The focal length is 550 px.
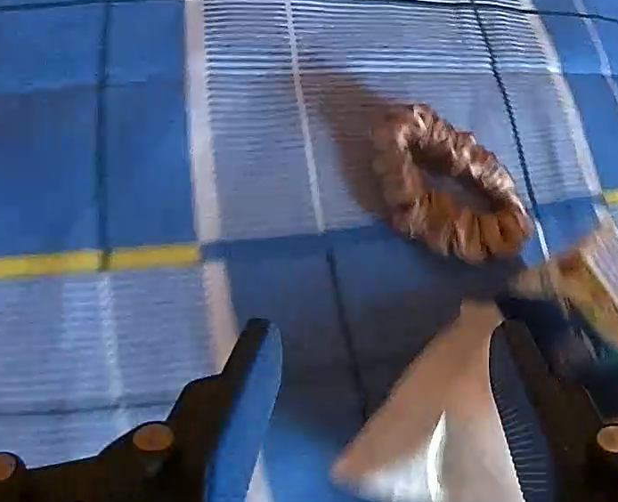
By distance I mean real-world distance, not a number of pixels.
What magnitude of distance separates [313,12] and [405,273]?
11.8cm

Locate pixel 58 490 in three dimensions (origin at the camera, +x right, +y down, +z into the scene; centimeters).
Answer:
(-4.2, 4.0, 7.7)

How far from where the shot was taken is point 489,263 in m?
0.206

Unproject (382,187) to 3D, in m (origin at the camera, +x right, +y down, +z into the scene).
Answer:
(0.028, -0.024, 0.205)

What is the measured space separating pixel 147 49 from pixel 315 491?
172mm

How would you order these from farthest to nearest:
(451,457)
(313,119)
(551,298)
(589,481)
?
1. (313,119)
2. (551,298)
3. (451,457)
4. (589,481)

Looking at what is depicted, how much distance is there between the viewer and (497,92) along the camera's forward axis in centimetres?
23.0

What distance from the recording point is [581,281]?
6.38 inches

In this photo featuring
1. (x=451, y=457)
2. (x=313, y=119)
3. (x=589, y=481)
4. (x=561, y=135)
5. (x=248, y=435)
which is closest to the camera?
(x=589, y=481)

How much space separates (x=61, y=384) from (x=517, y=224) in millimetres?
170

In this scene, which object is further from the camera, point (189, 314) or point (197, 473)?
point (189, 314)

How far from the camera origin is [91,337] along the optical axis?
0.550 feet

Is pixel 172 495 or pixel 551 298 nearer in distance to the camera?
pixel 172 495

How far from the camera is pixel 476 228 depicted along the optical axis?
0.191m

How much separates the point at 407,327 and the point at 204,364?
0.237 ft

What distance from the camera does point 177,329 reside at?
0.575ft

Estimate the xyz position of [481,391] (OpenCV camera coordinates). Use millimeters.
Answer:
(52, 45, 161)

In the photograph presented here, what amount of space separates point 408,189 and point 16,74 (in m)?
0.157

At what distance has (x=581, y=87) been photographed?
0.244 metres

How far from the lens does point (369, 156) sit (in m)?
0.207

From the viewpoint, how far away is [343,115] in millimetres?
209

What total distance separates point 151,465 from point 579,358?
15.4 cm

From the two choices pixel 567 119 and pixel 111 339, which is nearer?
pixel 111 339
